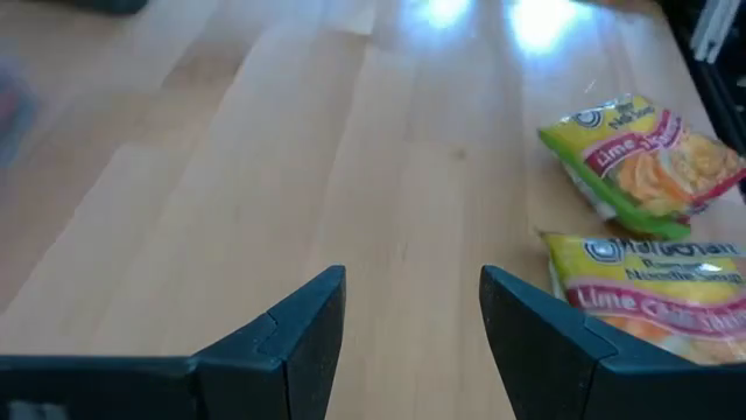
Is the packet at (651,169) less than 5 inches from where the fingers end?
No
